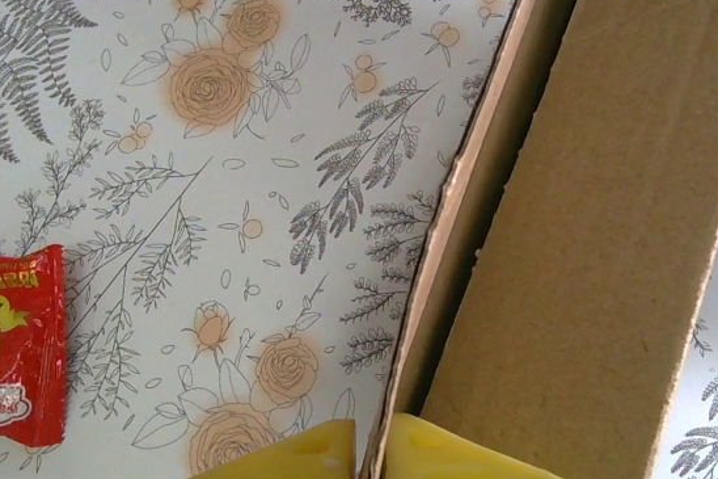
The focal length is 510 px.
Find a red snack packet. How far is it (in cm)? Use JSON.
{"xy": [1, 339], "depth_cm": 21.4}
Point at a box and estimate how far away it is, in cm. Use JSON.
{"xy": [595, 244], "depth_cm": 10.0}
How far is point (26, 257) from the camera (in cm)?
22.4
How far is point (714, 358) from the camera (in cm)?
21.2
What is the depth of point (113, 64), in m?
0.258
